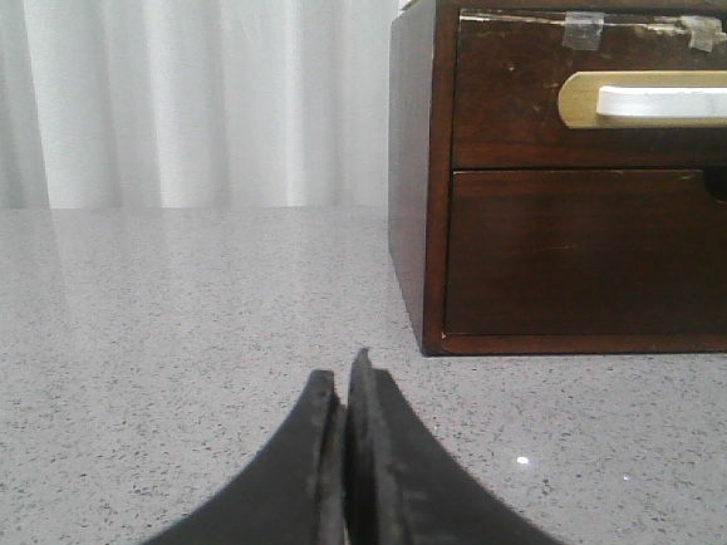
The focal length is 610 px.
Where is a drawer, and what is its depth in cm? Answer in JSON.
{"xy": [565, 251], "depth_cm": 35.9}
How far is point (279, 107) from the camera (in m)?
0.756
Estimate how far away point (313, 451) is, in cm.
8.7
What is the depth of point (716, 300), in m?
0.371
